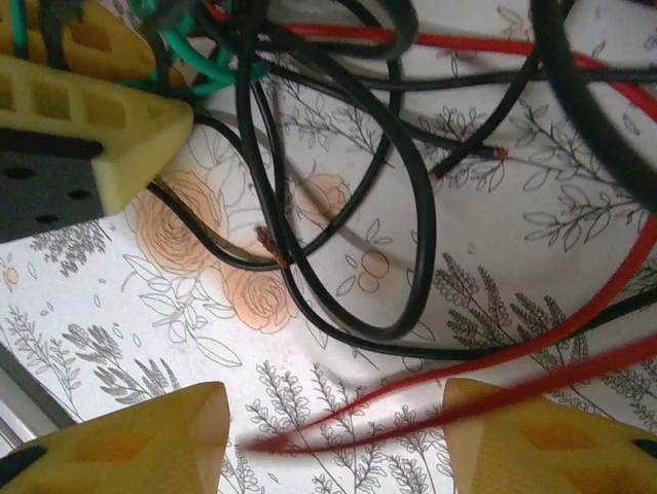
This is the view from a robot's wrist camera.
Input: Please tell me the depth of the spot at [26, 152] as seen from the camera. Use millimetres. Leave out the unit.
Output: 86
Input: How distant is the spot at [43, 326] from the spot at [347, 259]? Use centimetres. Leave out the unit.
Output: 15.0
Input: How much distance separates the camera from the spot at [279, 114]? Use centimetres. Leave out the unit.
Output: 12.7
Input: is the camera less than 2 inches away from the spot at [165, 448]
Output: no
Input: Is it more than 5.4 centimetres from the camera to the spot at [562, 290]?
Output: yes
